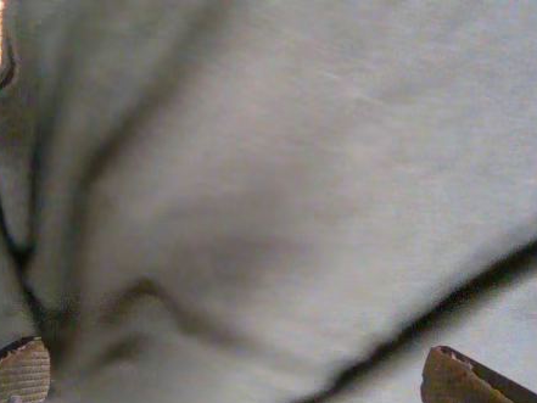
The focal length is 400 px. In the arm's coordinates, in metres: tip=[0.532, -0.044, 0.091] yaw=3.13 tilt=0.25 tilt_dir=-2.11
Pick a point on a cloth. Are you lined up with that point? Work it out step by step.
Cloth: at (205, 194)
Spot straight below the gripper: (210, 243)
Gap right in the picture ≈ -0.002 m
Gap up in the picture ≈ 0.024 m
Picture right, in the arm's axes = (cos(yaw), sin(yaw)) = (cos(3.13), sin(3.13)) = (-1.000, 0.012)
Picture up, in the arm's axes = (-sin(yaw), cos(yaw)) = (-0.012, -1.000)
Move = gap right × picture right + gap up × picture up = -0.002 × (-1.000, 0.012) + 0.024 × (-0.012, -1.000) = (0.002, -0.024) m
New position = tip + move = (0.532, -0.044) + (0.002, -0.024) = (0.534, -0.068) m
Length of the move = √(0.002² + (-0.024)²) = 0.024 m
Lined up (within 0.02 m)? 0.024 ≥ 0.02, so no
